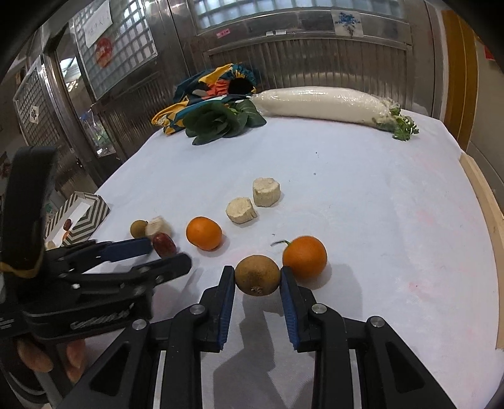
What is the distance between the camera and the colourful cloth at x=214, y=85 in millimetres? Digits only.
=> 464
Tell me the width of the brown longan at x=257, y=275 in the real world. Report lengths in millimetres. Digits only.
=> 26
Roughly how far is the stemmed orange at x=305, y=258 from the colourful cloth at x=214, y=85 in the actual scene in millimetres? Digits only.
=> 573
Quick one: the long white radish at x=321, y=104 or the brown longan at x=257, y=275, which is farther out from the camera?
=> long white radish
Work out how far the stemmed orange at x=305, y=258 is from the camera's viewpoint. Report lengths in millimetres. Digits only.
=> 123
